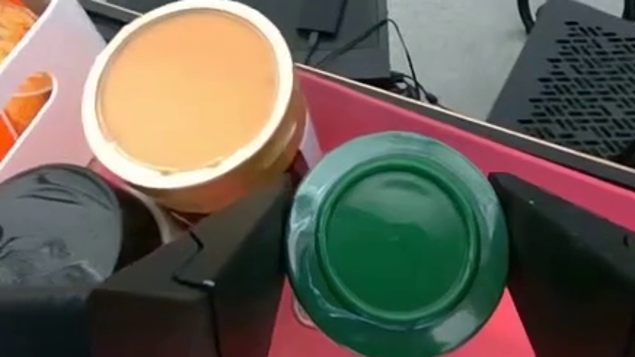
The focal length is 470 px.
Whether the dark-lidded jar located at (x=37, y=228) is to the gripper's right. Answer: Nope.
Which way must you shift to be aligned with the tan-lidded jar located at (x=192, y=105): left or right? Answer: Looks like left.
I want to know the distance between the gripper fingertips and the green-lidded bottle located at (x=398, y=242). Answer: roughly 0.021m
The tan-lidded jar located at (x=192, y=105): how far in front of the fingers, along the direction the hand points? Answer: That'd be 0.022m.
